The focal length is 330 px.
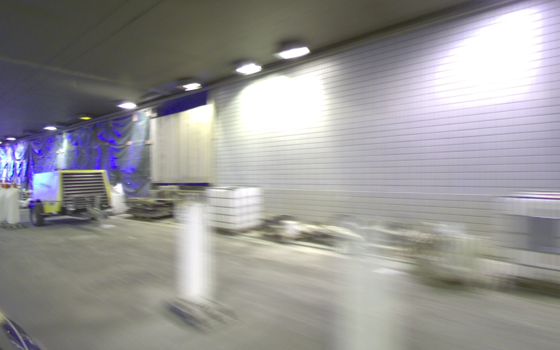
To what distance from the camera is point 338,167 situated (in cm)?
772

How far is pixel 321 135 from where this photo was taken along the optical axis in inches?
313

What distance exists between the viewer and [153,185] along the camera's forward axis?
13256mm

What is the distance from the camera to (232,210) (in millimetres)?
8241

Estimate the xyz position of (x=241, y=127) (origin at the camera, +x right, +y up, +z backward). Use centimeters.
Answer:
(-114, 138, -984)

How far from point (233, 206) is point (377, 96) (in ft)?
13.8

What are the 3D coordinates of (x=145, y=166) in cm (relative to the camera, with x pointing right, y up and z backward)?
(-545, 33, -1344)

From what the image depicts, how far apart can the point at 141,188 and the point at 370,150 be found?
10.1 m

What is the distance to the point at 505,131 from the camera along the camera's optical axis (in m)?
5.48

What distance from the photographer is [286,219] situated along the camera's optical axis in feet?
25.9

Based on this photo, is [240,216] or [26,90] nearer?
[240,216]

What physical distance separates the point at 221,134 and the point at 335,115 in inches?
164

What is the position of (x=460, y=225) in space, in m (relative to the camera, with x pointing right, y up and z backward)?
(3.16, -0.85, -5.79)

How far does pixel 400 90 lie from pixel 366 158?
1.52 meters

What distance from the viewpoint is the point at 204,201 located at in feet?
35.7

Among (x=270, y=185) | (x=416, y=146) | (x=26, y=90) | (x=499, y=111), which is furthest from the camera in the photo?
(x=26, y=90)

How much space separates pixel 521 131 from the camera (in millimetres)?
5361

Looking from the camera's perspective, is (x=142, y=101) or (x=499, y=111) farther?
(x=142, y=101)

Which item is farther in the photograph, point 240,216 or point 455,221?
point 240,216

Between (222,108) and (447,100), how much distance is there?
6568 mm

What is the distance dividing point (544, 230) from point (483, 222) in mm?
1746

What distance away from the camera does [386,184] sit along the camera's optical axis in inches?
272

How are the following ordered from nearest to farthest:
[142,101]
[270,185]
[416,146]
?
1. [416,146]
2. [270,185]
3. [142,101]
